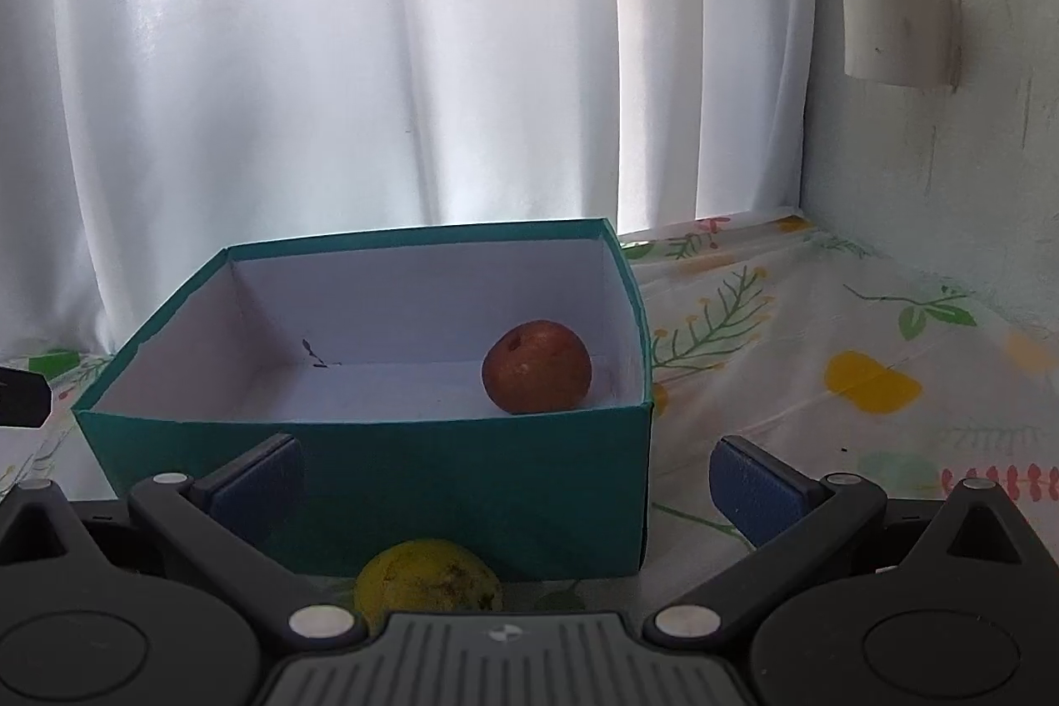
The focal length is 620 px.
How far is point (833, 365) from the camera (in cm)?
40.6
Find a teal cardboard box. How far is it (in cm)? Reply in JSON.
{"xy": [354, 346], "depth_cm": 46.6}
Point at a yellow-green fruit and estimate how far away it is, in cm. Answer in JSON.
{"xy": [419, 575], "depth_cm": 23.2}
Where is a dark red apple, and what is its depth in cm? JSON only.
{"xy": [539, 368], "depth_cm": 37.6}
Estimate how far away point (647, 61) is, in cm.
52.1
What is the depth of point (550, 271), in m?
0.427
